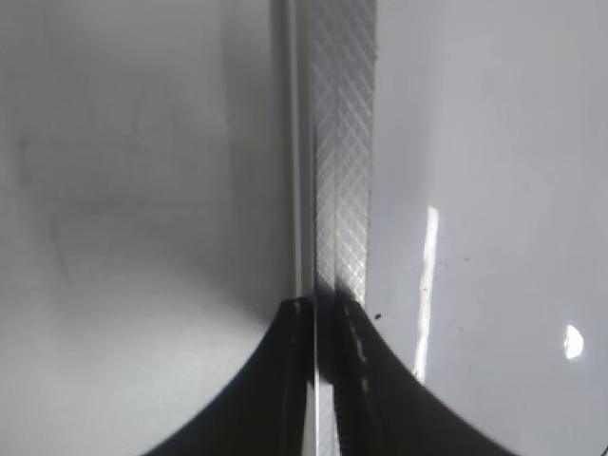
Question: Say the depth of the spot at pixel (410, 370).
Answer: Maybe 13.9 centimeters.

Question: Between the spot at pixel (535, 186) and the spot at pixel (257, 434), which is nearer the lens?
Answer: The spot at pixel (257, 434) is closest.

Question: For the spot at pixel (256, 300) and the spot at pixel (234, 408), which is farther from the camera?
Answer: Looks like the spot at pixel (256, 300).

Question: Taking depth into account, what's the distance between the spot at pixel (256, 300) and the spot at pixel (234, 408)?
Answer: They're about 4.8 centimeters apart.

Question: What's the depth of the spot at pixel (126, 107) in this frame?
Answer: Approximately 9.8 centimeters.

